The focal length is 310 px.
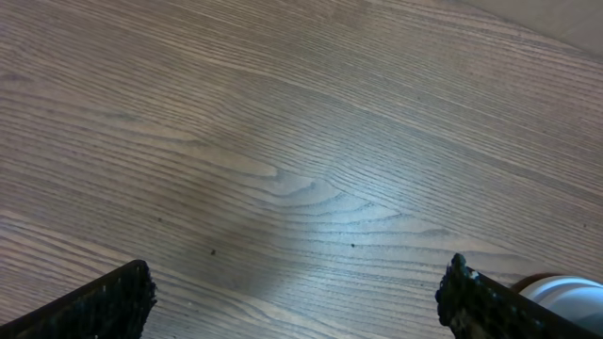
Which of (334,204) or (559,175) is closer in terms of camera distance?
(334,204)

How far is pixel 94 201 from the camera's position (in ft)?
0.935

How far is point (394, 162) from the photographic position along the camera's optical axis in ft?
1.044

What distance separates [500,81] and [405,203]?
0.183 metres

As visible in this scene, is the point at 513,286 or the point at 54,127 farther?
the point at 513,286

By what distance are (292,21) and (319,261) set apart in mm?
253

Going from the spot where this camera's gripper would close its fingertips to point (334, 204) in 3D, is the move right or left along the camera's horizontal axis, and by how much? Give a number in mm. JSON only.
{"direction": "right", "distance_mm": 33}

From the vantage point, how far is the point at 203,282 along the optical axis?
0.284 metres

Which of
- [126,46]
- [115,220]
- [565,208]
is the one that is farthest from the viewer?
[565,208]

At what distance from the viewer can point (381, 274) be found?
0.301 m

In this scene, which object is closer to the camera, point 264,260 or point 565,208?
point 264,260

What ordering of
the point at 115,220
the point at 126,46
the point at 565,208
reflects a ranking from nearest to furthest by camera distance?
1. the point at 115,220
2. the point at 126,46
3. the point at 565,208

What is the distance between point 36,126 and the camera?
0.949 feet

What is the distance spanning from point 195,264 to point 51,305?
23.4cm

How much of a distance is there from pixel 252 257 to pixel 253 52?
0.209m

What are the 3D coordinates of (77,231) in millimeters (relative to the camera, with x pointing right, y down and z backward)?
(-208, 56, -280)

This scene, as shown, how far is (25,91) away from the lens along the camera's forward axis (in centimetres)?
29.3

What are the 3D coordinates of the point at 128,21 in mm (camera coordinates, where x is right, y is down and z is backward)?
(-180, -154, -312)

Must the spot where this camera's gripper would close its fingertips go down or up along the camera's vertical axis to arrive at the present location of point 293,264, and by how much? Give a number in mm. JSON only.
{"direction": "down", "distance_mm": 56}

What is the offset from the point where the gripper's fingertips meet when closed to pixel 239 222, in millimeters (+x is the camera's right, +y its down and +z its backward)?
(-60, 17, -199)

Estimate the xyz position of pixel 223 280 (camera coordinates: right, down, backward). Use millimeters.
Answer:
(-75, 103, -286)

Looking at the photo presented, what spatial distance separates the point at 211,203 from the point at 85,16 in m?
0.233

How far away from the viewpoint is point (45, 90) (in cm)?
29.4

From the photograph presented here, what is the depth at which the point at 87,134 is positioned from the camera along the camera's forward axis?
0.960 ft

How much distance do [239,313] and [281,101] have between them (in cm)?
21.0

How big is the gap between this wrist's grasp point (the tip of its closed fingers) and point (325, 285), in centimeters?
21.5

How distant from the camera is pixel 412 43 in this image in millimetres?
339
